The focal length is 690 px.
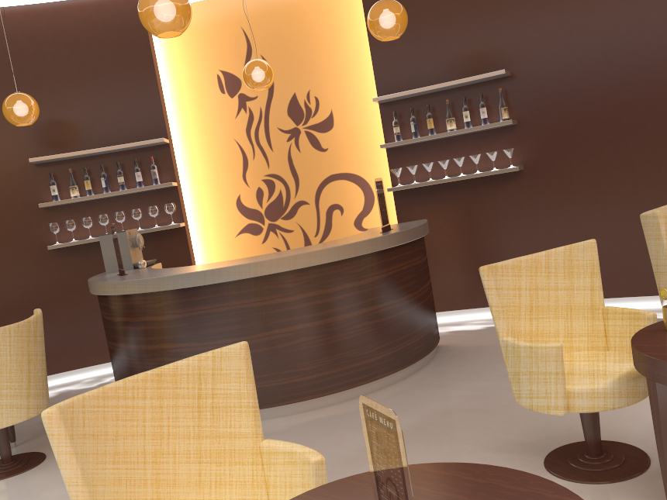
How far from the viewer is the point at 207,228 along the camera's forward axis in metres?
7.98

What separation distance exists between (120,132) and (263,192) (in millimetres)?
1672

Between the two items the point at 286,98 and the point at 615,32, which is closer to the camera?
the point at 615,32

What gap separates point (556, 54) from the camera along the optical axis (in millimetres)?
6123

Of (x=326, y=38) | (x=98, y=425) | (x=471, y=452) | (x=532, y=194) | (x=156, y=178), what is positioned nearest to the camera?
(x=98, y=425)

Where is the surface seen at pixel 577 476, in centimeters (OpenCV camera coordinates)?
(111, 103, 313)

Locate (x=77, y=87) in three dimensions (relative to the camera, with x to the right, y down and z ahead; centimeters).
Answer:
(-260, -165, 700)

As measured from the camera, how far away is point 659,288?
4.48 m

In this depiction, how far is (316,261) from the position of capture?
465 cm

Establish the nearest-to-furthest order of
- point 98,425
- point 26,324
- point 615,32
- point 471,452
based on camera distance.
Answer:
point 98,425 < point 471,452 < point 26,324 < point 615,32

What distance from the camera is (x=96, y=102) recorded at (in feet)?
23.1

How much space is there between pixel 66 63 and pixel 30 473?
13.9 ft

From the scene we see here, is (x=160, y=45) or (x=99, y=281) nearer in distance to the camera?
(x=99, y=281)

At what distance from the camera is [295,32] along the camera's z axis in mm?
7589

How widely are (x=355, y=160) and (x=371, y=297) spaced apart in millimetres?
3041

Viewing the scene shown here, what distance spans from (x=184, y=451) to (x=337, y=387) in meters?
2.53

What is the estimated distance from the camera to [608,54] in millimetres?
5907

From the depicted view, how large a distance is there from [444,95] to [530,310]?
358cm

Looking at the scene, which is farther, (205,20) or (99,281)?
(205,20)

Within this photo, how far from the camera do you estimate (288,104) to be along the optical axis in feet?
25.2

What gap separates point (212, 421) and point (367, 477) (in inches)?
27.0

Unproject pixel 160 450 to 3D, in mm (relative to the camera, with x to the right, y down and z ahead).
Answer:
(-577, 667, 2283)

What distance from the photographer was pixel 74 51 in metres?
6.98
